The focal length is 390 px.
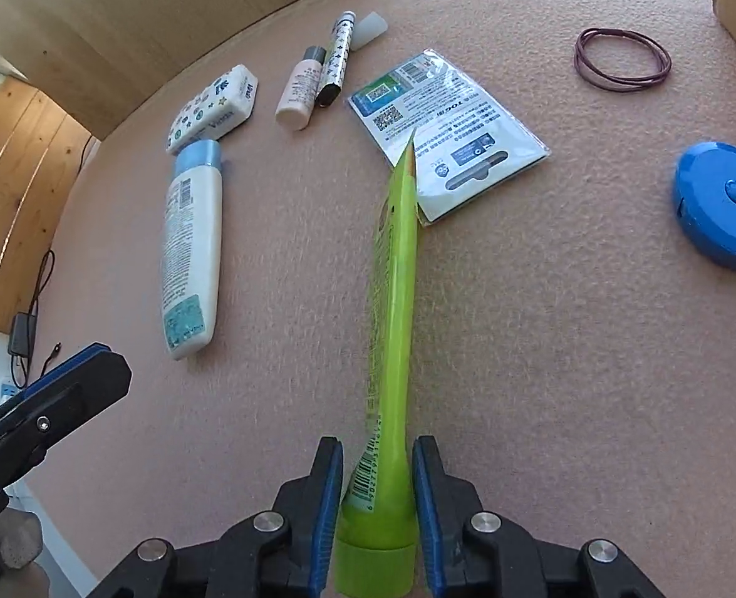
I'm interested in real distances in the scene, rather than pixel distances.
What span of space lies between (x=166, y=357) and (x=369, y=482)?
0.559 ft

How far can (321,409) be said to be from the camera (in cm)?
15.1

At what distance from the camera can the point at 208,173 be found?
21.8 centimetres

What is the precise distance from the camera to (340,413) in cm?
14.6

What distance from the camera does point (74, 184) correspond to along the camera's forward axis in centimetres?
55.6

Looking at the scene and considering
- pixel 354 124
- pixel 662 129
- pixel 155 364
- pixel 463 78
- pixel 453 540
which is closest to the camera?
pixel 453 540

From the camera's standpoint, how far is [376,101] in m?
0.184

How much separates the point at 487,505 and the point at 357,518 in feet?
0.142

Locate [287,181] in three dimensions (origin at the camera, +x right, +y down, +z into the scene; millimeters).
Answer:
(-44, -66, 206)

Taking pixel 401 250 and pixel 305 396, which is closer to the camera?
pixel 401 250

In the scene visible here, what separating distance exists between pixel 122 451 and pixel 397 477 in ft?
0.739

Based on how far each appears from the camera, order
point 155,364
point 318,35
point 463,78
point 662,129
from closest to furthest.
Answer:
point 662,129 → point 463,78 → point 155,364 → point 318,35

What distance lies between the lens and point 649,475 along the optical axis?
87 millimetres

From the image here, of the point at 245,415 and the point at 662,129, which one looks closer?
the point at 662,129

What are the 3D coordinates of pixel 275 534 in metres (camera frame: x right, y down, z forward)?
(-0.020, 0.049, 0.068)

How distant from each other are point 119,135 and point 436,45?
1.701ft

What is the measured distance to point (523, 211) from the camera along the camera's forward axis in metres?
0.136

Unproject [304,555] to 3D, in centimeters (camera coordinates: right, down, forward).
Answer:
(-1.4, 5.2, 6.6)

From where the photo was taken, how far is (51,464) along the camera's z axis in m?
0.300

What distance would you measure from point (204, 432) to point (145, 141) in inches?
14.62

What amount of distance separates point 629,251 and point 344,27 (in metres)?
0.216

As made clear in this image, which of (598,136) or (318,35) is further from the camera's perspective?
(318,35)

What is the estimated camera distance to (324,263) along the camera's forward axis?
17.3cm
